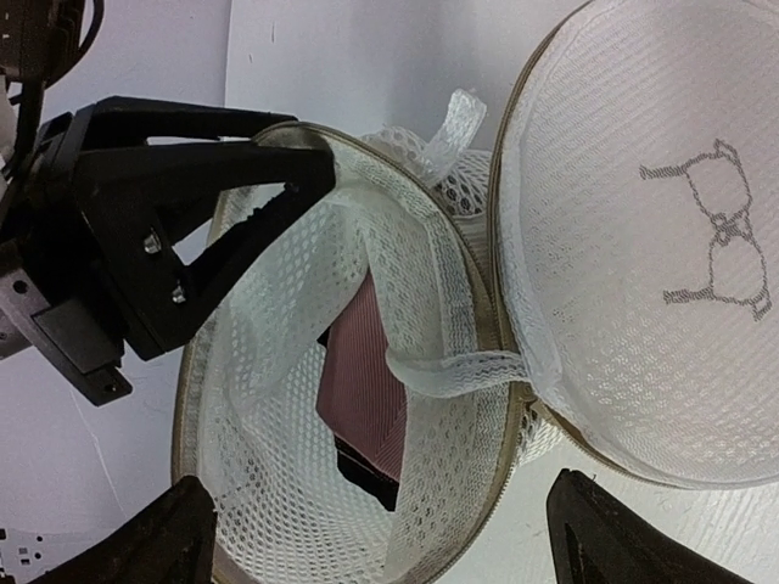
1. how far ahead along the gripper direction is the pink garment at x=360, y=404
I'd say 74 millimeters.
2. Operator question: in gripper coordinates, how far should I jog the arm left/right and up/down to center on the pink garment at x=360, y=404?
Move 9 millimeters left and 32 millimeters down.
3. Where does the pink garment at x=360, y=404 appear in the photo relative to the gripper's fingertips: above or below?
In the photo, the pink garment at x=360, y=404 is above the gripper's fingertips.
